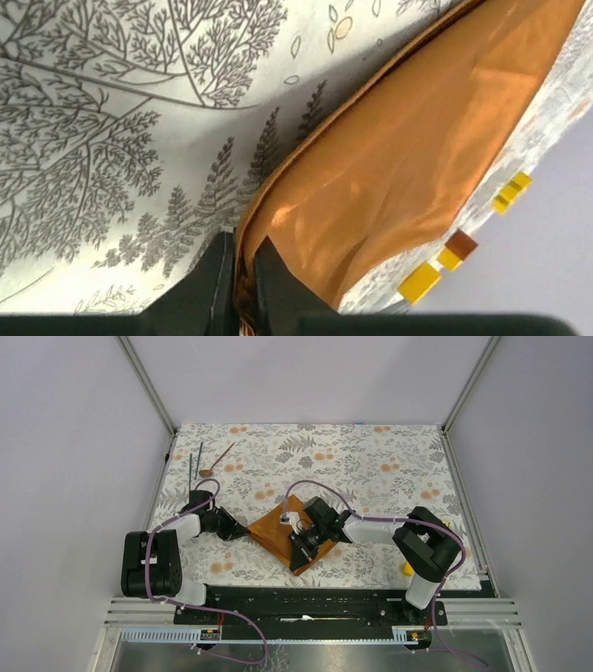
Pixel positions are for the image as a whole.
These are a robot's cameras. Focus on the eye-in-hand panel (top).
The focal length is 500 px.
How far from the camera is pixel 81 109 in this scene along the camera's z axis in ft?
0.324

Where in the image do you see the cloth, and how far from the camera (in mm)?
(420, 146), 209 mm

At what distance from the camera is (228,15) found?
4.39 inches

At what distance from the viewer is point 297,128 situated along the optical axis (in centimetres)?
16.9

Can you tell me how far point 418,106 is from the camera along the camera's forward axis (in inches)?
7.46

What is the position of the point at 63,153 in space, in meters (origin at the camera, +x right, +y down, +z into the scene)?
(-0.050, -0.003, 0.102)

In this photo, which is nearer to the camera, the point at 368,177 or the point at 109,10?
the point at 109,10

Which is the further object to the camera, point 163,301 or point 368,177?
point 368,177

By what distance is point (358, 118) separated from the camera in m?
0.174

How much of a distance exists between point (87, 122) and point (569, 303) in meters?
0.891

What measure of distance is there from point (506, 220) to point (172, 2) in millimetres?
865

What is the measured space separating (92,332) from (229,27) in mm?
92

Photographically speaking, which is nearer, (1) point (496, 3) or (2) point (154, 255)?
(2) point (154, 255)

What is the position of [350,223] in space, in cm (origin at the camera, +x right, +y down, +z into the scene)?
(2.1, 2.2, 19.9)

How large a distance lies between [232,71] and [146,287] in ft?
0.286

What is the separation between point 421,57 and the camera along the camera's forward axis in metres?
0.188

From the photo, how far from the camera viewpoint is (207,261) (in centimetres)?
11.3

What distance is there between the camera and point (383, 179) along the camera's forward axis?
0.659 ft
